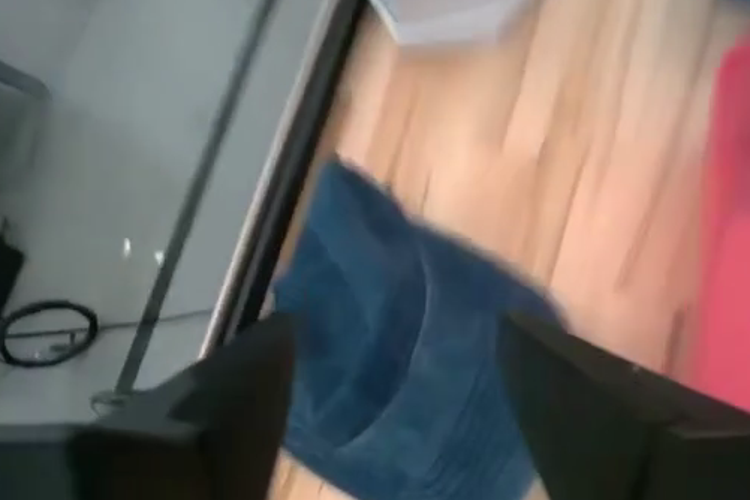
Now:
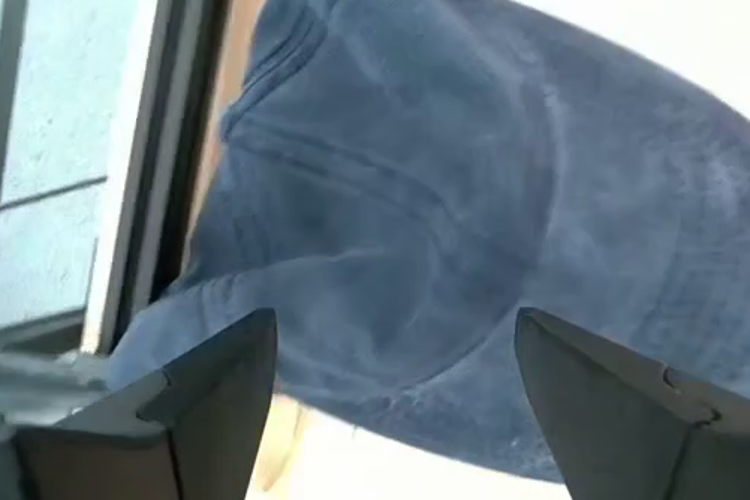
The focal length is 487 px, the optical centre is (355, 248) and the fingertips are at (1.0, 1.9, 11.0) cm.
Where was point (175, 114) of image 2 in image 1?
[254, 268]
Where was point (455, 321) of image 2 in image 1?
[358, 402]
